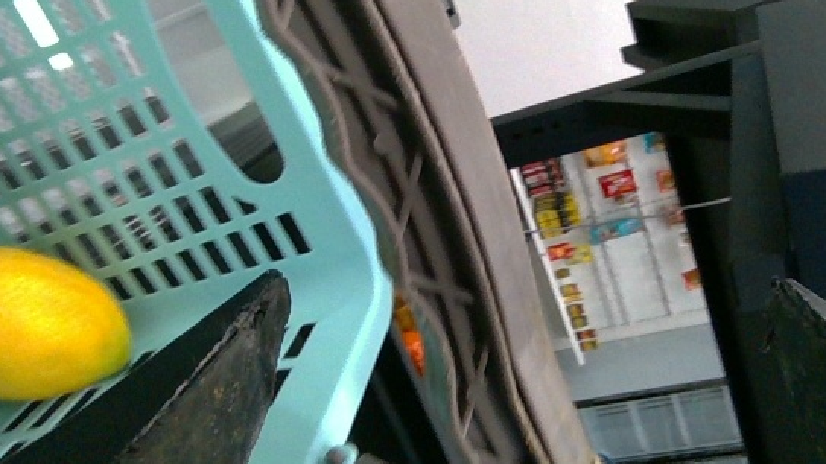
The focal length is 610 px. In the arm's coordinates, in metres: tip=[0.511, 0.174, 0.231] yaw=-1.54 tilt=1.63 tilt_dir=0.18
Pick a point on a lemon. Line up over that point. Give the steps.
Lemon: pixel (41, 329)
Going straight down, the gripper lands at: (526, 294)
Gap right in the picture ≈ 0.029 m (measured in the arm's xy plane; from this camera angle, the point appears left of the landing spot)
Gap up in the picture ≈ 0.135 m (measured in the arm's xy plane; from this camera angle, the point appears below the landing spot)
Picture right, in the arm's axes = (cos(yaw), sin(yaw)) = (cos(-1.54), sin(-1.54)) = (0.031, -1.000)
Picture up, in the arm's axes = (-sin(yaw), cos(yaw)) = (1.000, 0.031)
Move = gap right × picture right + gap up × picture up = 0.029 × (0.031, -1.000) + 0.135 × (1.000, 0.031) = (0.136, -0.025) m
Goal = tip + move = (0.511, 0.174) + (0.136, -0.025) = (0.647, 0.149) m
Distance to move = √(0.136² + (-0.025)²) = 0.138 m
Already lined up (within 0.02 m)? 0.138 ≥ 0.02, so no
